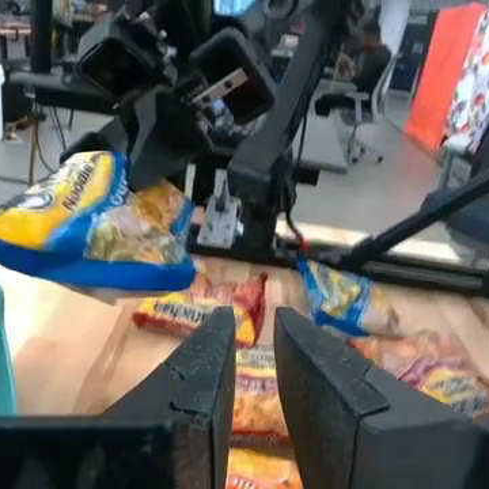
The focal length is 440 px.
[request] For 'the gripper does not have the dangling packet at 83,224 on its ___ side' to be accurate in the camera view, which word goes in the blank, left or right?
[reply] right
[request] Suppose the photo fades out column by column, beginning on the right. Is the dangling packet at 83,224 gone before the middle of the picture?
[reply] no
